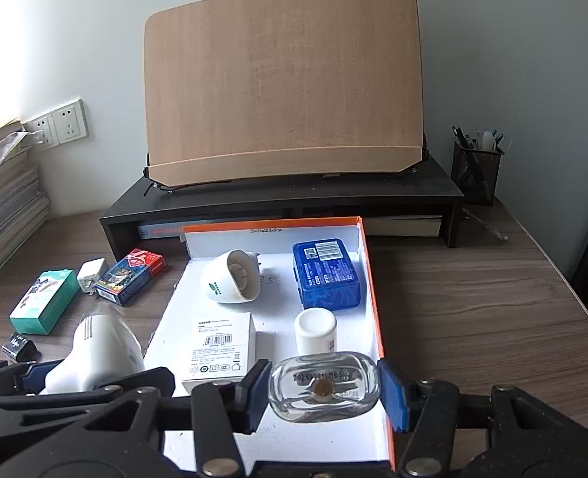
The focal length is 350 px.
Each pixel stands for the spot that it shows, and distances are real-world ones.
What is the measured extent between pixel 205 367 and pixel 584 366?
1.190ft

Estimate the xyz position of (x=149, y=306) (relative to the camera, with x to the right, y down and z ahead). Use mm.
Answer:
(-175, 76, 386)

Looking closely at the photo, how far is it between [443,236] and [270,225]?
0.23 m

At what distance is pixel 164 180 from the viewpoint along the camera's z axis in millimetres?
472

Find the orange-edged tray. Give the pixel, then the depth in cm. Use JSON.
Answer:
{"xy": [277, 322], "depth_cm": 34.1}

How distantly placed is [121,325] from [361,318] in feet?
0.75

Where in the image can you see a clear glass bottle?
(324, 392)

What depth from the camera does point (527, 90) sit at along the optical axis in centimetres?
49.0

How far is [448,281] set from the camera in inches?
14.66

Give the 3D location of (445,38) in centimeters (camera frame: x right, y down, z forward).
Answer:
(24.2, -34.7, 47.1)

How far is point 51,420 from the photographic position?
86 millimetres

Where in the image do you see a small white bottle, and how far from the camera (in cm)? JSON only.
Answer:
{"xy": [315, 329], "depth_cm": 25.2}

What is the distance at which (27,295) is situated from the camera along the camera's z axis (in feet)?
1.25

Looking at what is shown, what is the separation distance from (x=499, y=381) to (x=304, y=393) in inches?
9.07

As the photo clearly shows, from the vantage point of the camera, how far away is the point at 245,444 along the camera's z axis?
0.23m

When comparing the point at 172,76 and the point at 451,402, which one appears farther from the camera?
the point at 172,76

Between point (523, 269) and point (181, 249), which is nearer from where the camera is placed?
point (523, 269)

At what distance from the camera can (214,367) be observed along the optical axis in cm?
26.5

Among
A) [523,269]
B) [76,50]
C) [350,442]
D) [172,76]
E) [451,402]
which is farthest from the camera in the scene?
[76,50]

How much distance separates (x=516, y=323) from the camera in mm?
300
